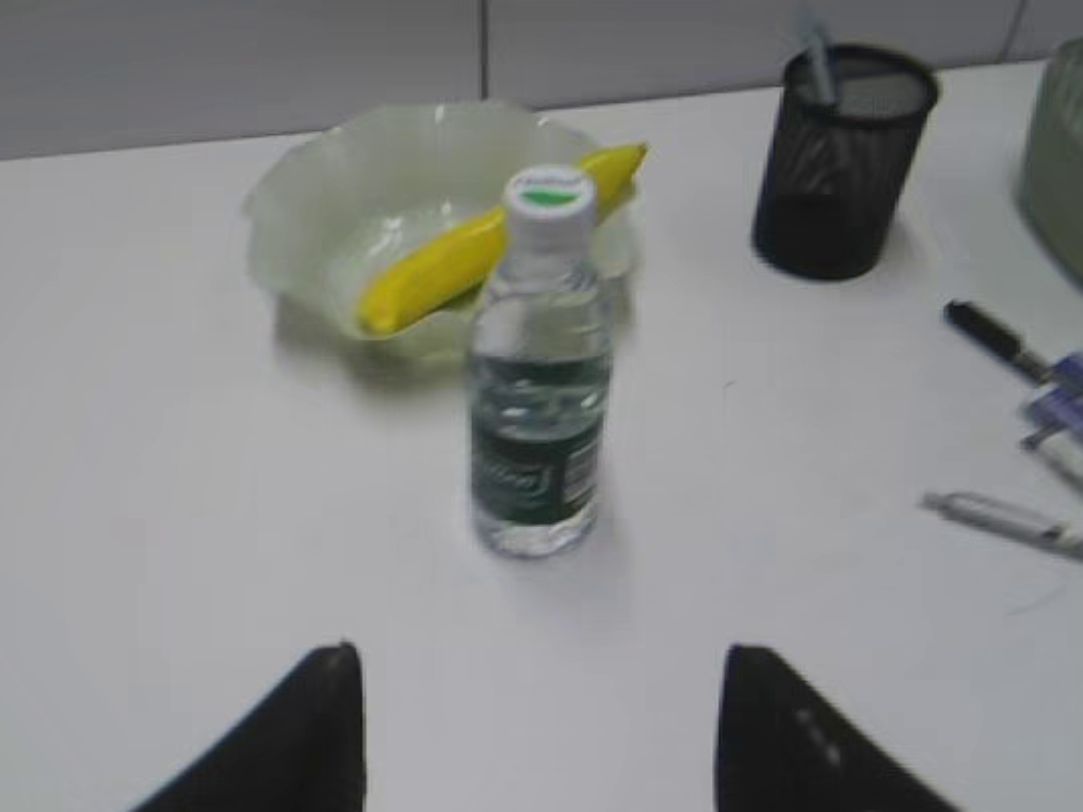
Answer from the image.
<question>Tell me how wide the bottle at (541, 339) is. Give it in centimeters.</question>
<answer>Approximately 5.2 centimeters</answer>
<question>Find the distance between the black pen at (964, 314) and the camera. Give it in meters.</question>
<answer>Approximately 0.546 meters</answer>
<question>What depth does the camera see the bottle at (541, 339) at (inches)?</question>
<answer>Approximately 14.0 inches</answer>
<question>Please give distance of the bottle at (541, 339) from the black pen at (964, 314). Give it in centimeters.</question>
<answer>Approximately 30.4 centimeters</answer>
